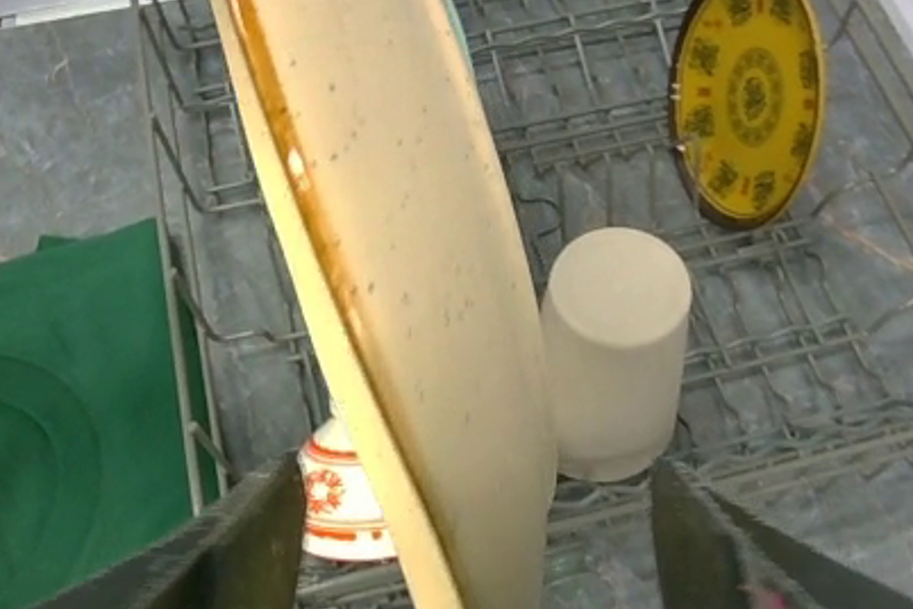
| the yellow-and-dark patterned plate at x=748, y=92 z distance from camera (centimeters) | 52 |
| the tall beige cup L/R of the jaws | right |
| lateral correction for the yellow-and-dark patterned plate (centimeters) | right by 16 |
